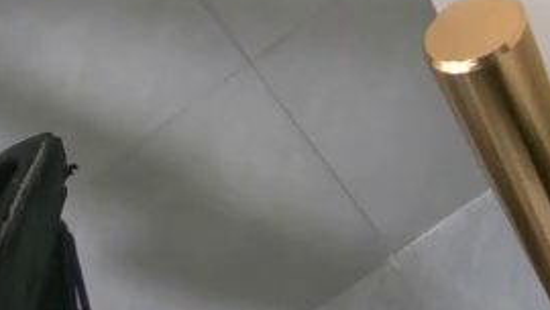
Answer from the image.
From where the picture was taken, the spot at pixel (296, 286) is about 37.1 inches away.
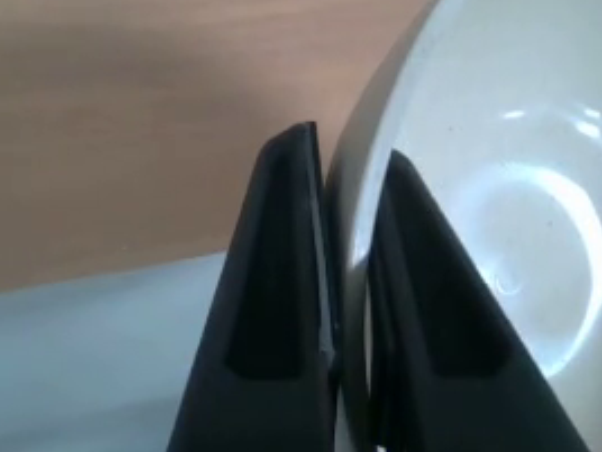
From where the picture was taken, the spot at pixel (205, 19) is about 10.9 inches away.
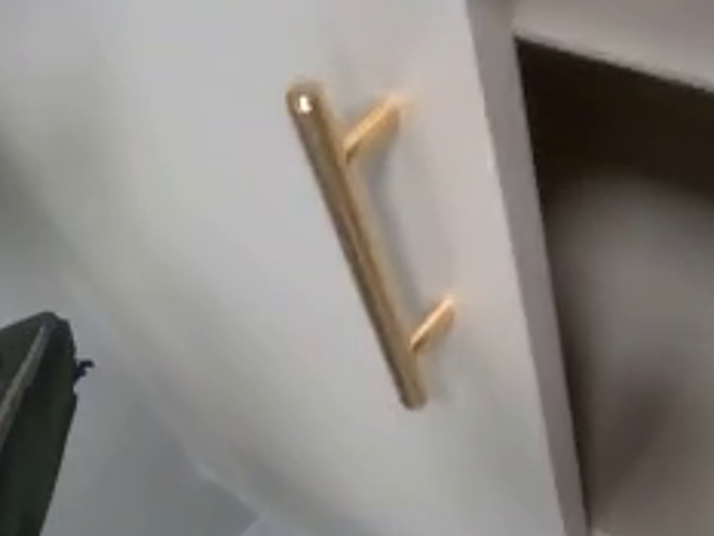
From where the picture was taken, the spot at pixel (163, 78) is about 16.2 inches away.
